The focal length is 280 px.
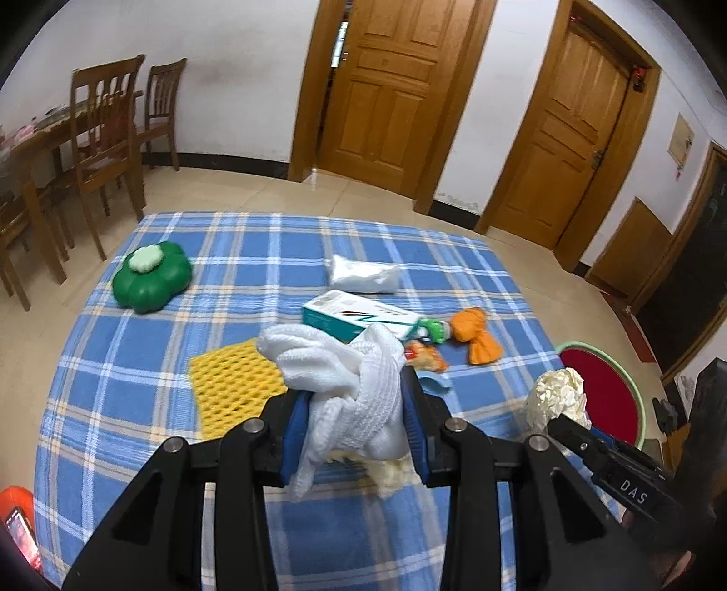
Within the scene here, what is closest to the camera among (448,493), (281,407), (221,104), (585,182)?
(281,407)

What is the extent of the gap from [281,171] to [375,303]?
182.6 cm

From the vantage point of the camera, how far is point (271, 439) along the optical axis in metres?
0.07

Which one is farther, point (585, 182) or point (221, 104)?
point (585, 182)

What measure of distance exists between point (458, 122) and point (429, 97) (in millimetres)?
308

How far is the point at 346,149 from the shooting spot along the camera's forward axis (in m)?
1.84

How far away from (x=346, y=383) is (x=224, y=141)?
83.63 inches

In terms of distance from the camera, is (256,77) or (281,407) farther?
(256,77)

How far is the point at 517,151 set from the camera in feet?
4.46

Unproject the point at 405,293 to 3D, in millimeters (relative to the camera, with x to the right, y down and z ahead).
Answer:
(51, -8, 309)

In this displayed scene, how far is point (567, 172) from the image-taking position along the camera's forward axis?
1526 mm

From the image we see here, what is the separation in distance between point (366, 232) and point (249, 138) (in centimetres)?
173.8

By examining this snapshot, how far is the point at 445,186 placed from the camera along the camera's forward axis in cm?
163.1

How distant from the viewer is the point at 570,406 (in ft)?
0.50

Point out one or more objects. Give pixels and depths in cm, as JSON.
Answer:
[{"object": "teal box", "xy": [358, 318], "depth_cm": 21.6}, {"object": "white packet", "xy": [363, 275], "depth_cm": 28.2}, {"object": "green flower-shaped box", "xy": [150, 282], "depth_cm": 21.1}, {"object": "blue checked table", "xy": [136, 363], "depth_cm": 17.8}, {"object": "orange cloth", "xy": [477, 336], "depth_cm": 26.1}, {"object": "white knitted cloth", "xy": [350, 377], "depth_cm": 9.6}]

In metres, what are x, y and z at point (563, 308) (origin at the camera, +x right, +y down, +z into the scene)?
(1.267, 0.051, 1.410)

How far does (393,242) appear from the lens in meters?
0.38

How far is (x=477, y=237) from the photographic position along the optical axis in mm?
1749
